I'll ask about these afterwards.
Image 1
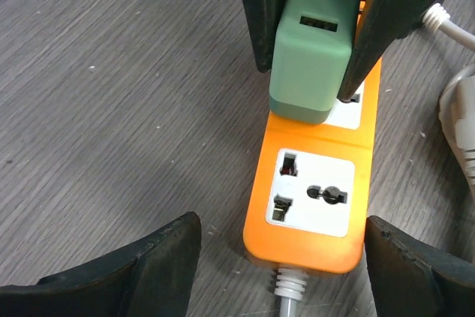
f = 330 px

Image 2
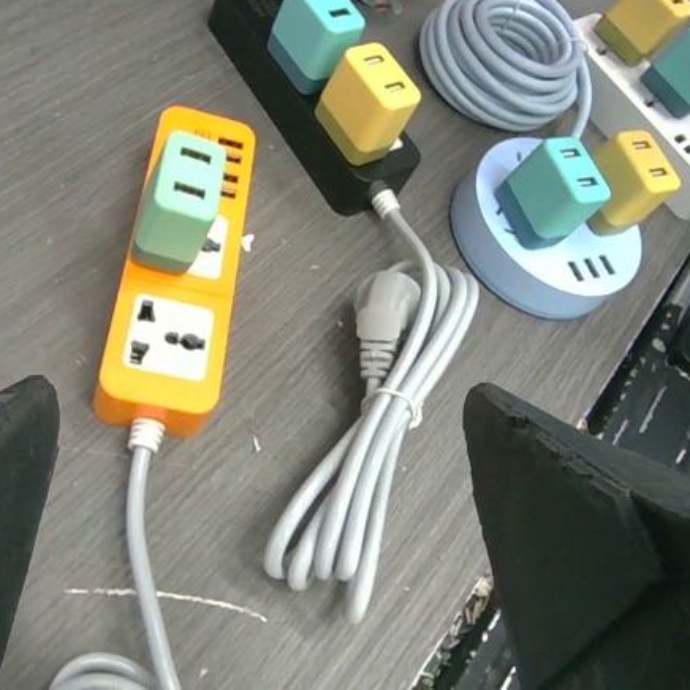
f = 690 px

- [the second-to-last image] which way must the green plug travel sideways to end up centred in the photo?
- Left
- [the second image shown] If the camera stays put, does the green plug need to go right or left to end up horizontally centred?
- Right
